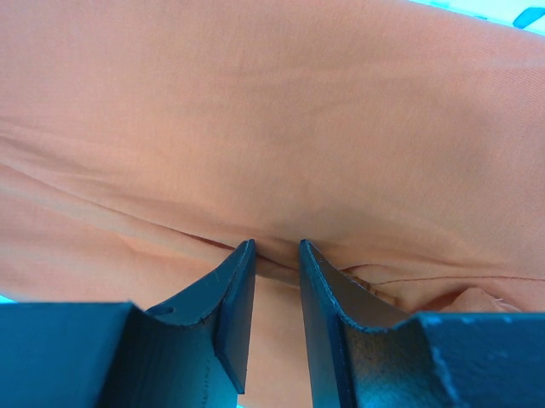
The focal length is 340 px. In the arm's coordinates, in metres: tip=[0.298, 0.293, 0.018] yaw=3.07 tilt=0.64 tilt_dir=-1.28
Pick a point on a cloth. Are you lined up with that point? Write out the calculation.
Cloth: pixel (176, 131)
Spot straight below the gripper: (278, 245)
Gap right in the image ≈ -0.047 m
Gap up in the image ≈ 0.051 m
Image right, in the arm's axes = (cos(yaw), sin(yaw)) = (cos(3.07), sin(3.07)) = (-0.997, 0.072)
Image up, in the arm's axes = (-sin(yaw), cos(yaw)) = (-0.072, -0.997)
Move = gap right × image right + gap up × image up = -0.047 × (-0.997, 0.072) + 0.051 × (-0.072, -0.997) = (0.043, -0.054) m
New position = tip + move = (0.298, 0.293) + (0.043, -0.054) = (0.341, 0.239) m
Length of the move = √(0.043² + (-0.054)²) = 0.069 m
Lined up (within 0.02 m)? 0.069 ≥ 0.02, so no
